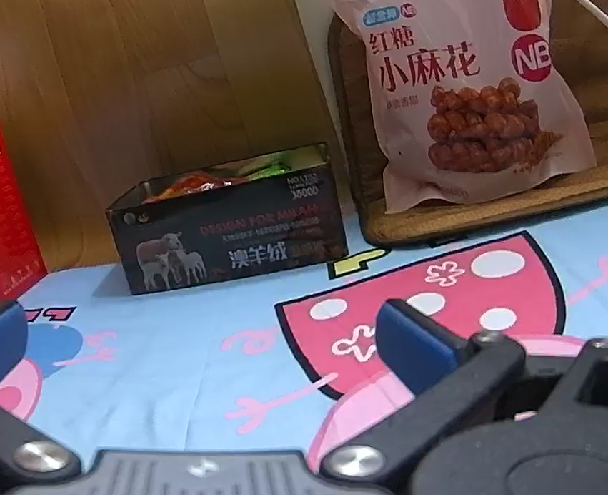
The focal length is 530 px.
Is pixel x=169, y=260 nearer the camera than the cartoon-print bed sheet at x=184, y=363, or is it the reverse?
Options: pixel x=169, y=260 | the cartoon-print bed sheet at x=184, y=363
the cartoon-print bed sheet at x=184, y=363

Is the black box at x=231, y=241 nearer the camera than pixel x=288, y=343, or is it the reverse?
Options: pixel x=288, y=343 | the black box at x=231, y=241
pixel x=288, y=343

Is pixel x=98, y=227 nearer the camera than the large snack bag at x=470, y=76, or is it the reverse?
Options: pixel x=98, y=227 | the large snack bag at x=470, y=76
the large snack bag at x=470, y=76

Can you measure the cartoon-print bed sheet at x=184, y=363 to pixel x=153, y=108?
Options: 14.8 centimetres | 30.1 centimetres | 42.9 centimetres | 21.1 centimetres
30.1 centimetres

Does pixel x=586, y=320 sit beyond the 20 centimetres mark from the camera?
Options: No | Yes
Yes

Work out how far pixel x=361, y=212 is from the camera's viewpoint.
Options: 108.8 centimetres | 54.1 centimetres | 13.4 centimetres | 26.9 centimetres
54.1 centimetres

